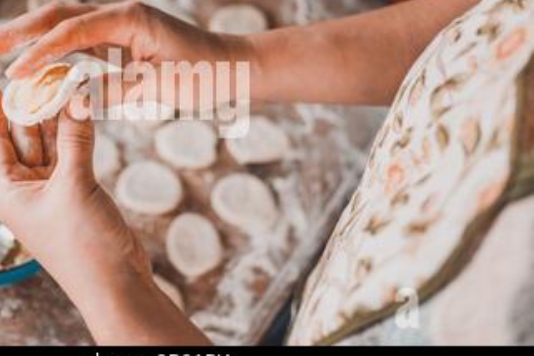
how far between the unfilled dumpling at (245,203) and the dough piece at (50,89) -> Approximately 27.4 centimetres.
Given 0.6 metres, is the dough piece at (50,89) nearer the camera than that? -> No
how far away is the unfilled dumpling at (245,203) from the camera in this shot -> I'd say 111.9 centimetres.
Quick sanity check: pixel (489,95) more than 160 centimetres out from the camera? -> No
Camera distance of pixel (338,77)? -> Estimated at 98.1 centimetres.
